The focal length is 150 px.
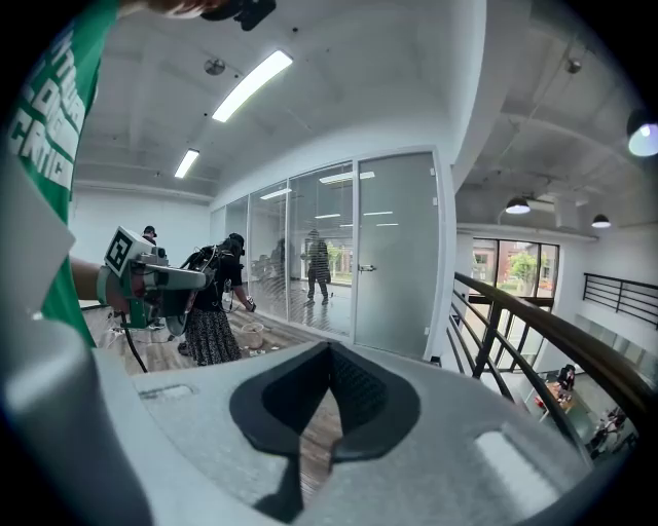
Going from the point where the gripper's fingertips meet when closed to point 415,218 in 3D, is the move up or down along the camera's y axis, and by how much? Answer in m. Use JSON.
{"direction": "up", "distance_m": 0.491}

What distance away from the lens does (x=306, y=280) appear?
2.095 m

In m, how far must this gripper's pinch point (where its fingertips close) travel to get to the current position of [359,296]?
1.731

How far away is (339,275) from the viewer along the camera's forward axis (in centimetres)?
185.7

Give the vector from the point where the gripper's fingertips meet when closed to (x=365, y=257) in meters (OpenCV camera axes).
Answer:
(0.371, -0.103, 1.606)

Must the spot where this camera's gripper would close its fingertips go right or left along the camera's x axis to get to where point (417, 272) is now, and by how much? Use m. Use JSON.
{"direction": "right", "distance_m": 0.863}

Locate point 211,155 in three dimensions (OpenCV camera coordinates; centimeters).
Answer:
(-289.1, -252.8, 268.7)

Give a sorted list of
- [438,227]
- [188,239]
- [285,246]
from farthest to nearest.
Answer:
1. [188,239]
2. [285,246]
3. [438,227]

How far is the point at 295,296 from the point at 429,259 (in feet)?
5.869

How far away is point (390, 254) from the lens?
5.185 feet

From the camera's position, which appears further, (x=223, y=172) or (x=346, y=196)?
(x=223, y=172)

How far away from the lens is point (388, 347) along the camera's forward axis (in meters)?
1.627

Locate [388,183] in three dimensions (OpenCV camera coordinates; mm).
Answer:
(597, -850, 1523)

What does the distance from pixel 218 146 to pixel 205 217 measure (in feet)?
6.623

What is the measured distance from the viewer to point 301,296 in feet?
7.065

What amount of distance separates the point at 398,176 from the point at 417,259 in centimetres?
90.5

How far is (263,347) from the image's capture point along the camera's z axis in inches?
64.85

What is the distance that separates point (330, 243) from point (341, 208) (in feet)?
1.491

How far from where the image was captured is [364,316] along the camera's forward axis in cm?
175.5

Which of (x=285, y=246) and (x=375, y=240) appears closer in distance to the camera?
(x=375, y=240)

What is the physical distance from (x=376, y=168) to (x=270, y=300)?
8.108ft

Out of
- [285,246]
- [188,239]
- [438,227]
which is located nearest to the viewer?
[438,227]

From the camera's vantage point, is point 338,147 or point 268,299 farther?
point 268,299

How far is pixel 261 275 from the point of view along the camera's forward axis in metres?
2.552

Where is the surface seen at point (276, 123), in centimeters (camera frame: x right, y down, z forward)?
(-102.1, -248.0, 214.3)

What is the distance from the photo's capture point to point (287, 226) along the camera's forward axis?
2.182 m

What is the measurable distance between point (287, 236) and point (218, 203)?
2.782 metres
